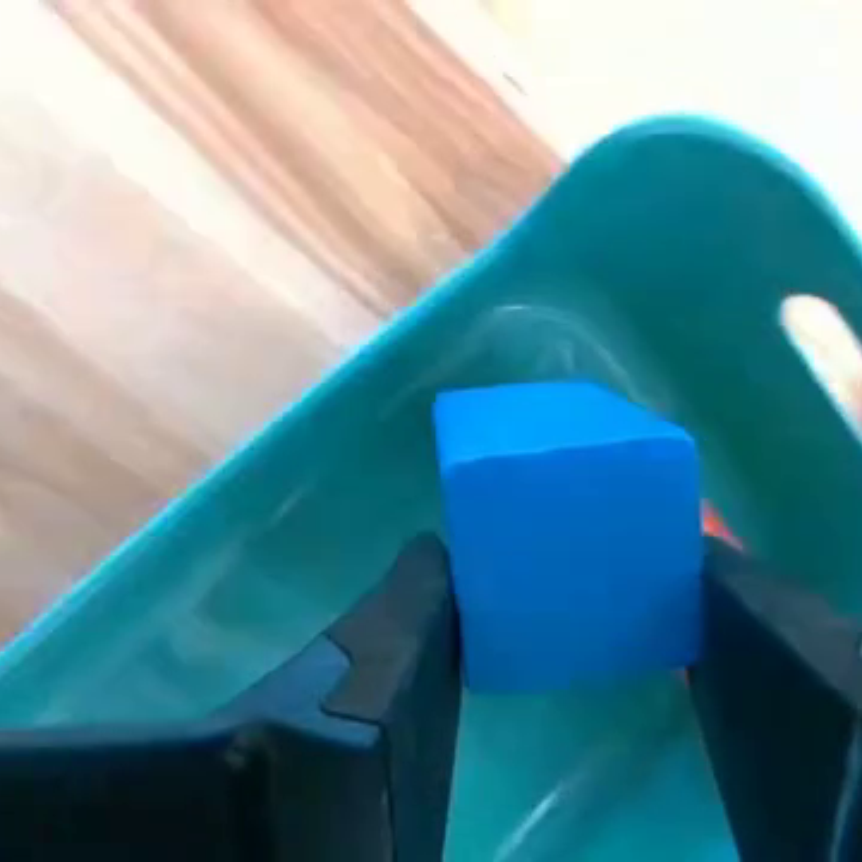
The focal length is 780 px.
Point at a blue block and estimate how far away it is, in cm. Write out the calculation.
Pixel: (563, 539)
Opposite edges: (449, 544), (698, 522)
Size in the image = sqrt((698 - 449)^2 + (544 - 522)^2) = 250 px
Physical size: about 2.9 cm
Depth = focal length * physical size / size in the image = 780 * 2.9 / 250 = 9.0 cm
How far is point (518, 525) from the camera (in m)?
0.09
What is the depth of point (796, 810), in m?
0.07
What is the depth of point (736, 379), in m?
0.18
